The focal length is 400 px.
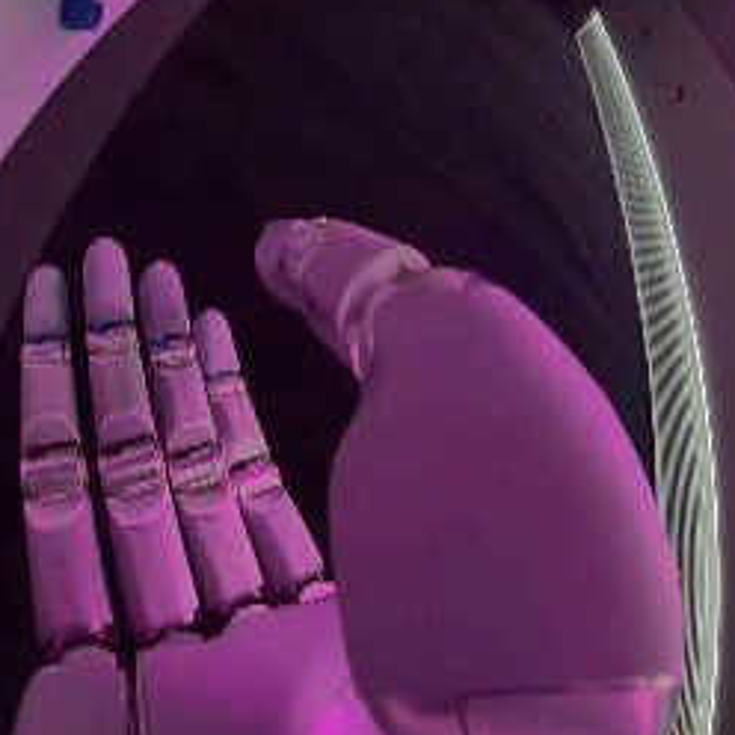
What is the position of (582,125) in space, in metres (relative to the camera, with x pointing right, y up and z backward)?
(1.203, 1.063, -1.891)

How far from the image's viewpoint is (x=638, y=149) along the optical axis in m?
1.93

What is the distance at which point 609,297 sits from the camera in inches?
64.59

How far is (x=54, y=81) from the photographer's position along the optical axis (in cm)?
17.3

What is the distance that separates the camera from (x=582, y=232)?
159.8cm

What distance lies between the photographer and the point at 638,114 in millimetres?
1898

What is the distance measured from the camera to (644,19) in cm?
175.2

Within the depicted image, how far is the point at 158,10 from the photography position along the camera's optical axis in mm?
271

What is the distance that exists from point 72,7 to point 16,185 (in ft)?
0.31

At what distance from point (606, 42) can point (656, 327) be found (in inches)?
61.76

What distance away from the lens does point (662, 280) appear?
180.3cm

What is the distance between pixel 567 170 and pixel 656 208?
2.344 feet

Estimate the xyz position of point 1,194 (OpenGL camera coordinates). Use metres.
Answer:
(-0.211, 0.082, -0.163)

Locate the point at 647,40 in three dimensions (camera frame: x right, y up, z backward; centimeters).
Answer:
(170.5, 155.6, -175.8)

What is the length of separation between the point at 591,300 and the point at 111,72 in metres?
1.72

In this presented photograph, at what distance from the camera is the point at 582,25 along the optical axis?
221.7cm
